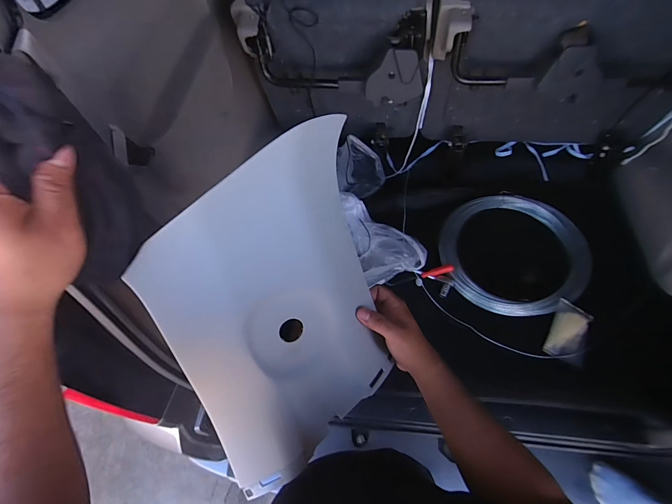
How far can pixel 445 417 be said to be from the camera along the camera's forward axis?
458 millimetres

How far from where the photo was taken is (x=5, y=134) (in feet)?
0.768

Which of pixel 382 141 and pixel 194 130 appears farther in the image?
pixel 382 141

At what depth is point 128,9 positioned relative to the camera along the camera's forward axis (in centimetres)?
65.6

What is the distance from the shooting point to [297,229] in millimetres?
374

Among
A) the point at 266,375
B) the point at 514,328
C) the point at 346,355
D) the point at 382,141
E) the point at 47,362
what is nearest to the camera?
the point at 47,362

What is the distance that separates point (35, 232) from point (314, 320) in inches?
10.39

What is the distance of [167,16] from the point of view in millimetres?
766

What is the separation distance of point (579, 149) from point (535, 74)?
0.551m

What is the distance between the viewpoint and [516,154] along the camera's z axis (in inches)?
51.26

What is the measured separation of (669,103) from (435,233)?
766 mm

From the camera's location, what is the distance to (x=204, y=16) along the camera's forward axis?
2.884ft

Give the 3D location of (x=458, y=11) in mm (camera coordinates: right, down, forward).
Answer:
(274, -529, 780)

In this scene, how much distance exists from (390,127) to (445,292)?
2.010 feet

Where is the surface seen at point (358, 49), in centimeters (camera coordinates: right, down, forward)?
(6.0, -51.0, 90.1)

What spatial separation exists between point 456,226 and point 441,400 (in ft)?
2.270

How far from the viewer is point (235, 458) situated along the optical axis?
421mm

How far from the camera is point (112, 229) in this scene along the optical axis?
0.290 m

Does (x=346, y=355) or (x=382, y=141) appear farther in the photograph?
(x=382, y=141)

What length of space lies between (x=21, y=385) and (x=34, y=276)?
0.080 meters

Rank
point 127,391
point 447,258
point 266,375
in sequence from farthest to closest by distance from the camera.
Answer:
point 447,258 → point 127,391 → point 266,375

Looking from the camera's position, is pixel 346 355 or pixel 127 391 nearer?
pixel 346 355

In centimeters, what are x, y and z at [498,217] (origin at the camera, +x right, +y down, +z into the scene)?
(55.8, -11.6, 117.6)
